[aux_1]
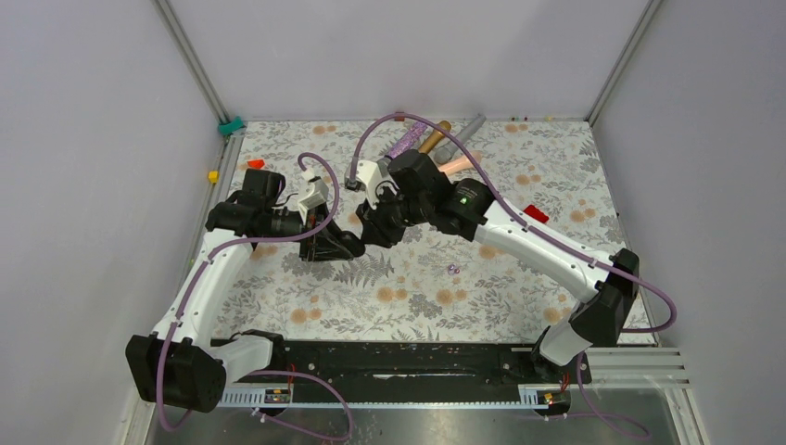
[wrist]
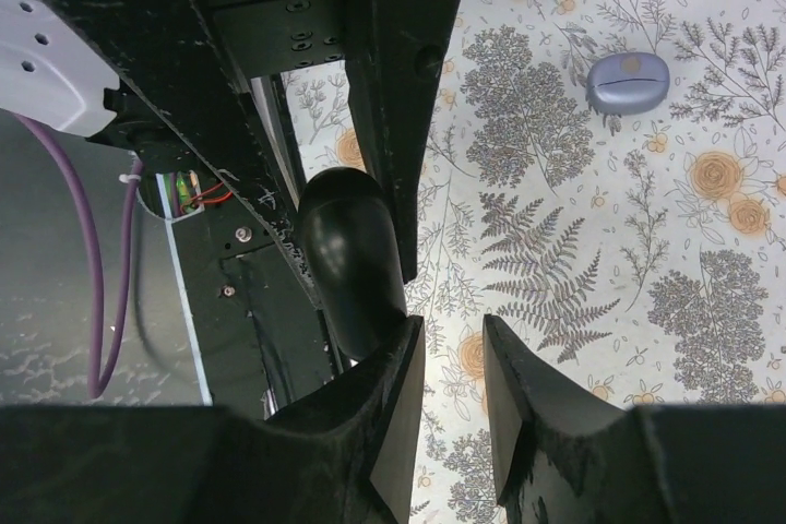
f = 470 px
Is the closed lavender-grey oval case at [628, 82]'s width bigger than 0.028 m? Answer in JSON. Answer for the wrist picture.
{"result": true}

